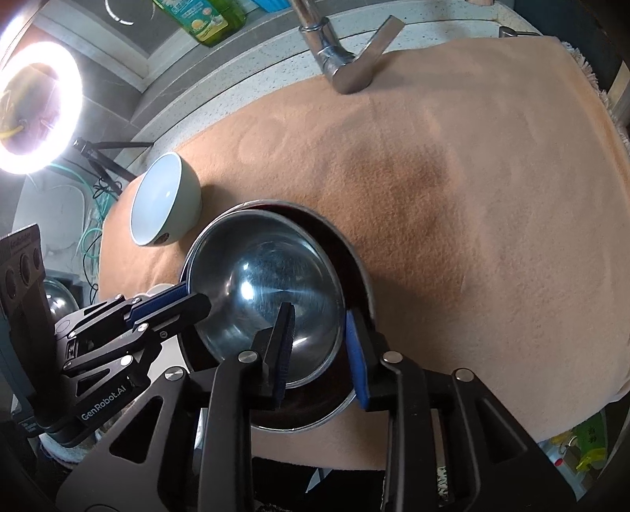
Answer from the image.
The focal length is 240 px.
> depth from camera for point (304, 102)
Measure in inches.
Depth: 9.3 in.
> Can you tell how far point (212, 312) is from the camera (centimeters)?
16.1 cm or so.
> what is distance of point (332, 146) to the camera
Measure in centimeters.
Close to 21.2 cm.
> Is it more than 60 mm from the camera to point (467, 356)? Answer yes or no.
yes
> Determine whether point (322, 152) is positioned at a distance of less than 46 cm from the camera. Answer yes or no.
yes
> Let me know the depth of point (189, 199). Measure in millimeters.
The camera is 220 mm from point (189, 199).
